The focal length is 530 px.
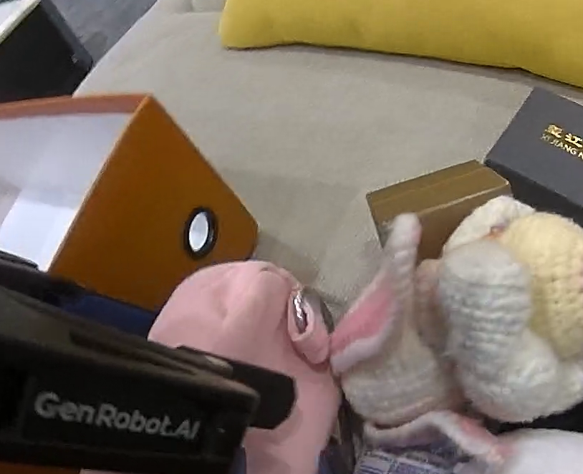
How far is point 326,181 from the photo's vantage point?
34.9cm

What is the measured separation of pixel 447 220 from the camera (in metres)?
0.230

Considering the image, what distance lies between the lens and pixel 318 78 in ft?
1.367

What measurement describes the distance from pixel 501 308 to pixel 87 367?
0.391 ft

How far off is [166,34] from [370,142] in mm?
309

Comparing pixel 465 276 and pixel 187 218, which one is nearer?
pixel 465 276

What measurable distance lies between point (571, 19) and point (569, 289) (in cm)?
24.2

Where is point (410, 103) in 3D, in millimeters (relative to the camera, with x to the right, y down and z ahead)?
(82, -96, 371)

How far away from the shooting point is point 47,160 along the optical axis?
0.371 m

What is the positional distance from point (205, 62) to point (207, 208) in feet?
0.822

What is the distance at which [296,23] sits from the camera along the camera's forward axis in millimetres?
425

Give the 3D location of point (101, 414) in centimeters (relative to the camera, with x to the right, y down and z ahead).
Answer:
(-3.0, 2.7, 7.8)

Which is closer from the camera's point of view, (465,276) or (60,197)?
(465,276)

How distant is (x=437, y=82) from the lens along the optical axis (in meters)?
0.376

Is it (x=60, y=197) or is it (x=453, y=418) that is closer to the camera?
(x=453, y=418)

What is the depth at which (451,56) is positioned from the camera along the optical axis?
379 mm

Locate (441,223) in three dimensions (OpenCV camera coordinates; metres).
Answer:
(0.065, -0.007, 0.230)

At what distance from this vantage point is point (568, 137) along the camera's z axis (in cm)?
27.2

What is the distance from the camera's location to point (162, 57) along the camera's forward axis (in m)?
0.520

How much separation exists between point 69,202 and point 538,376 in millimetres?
384

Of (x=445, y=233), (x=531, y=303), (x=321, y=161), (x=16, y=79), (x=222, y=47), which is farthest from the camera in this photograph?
(x=16, y=79)

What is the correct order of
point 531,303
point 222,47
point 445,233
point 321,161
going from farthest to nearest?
1. point 222,47
2. point 321,161
3. point 445,233
4. point 531,303

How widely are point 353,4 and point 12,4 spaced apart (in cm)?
77.7
